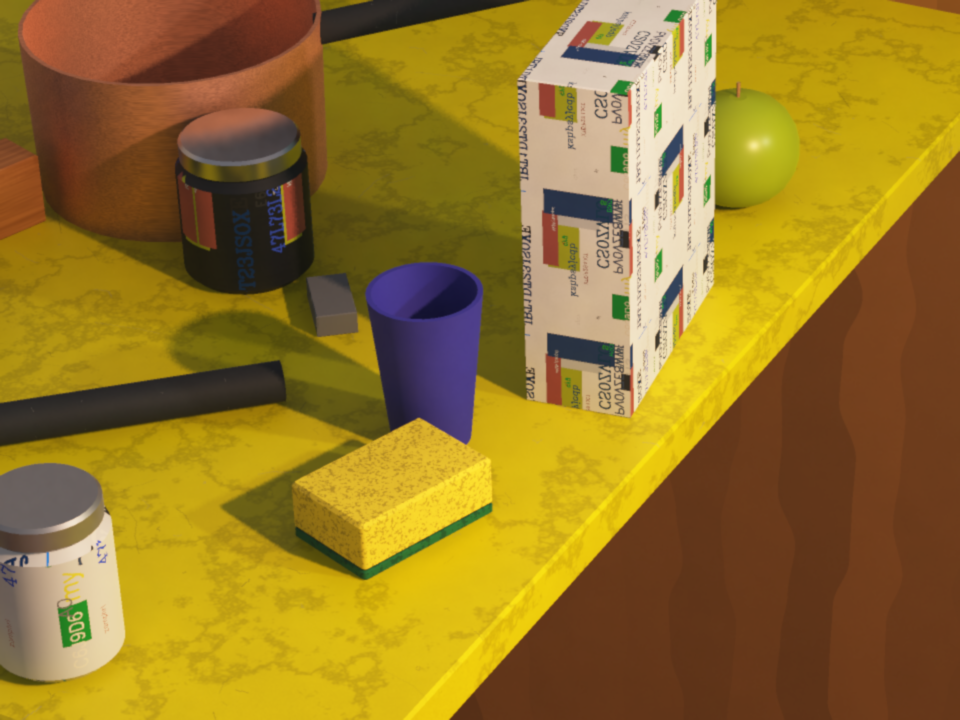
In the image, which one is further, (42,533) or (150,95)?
(150,95)

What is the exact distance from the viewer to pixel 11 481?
150.0 centimetres

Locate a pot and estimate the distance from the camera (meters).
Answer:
(139,127), 1.862 meters

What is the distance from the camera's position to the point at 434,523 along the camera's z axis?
1602mm

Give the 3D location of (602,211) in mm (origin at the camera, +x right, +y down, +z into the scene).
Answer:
(69, -83, 1644)

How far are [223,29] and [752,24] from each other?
0.399 m

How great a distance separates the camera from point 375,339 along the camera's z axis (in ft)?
5.426

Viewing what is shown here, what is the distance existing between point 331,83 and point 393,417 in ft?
1.587

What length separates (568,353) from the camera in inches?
67.02

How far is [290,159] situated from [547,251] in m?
0.221

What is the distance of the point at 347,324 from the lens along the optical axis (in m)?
1.798

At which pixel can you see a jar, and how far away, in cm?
(244, 201), 180.5 cm

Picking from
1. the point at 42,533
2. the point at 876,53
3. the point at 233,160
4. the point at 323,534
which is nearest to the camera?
the point at 42,533

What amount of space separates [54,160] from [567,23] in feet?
1.352

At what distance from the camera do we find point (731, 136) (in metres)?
1.874

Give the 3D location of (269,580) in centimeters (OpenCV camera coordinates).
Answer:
(-11.4, 12.0, 158.5)

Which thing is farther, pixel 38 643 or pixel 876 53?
pixel 876 53

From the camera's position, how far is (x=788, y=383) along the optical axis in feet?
7.896

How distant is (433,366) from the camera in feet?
5.388
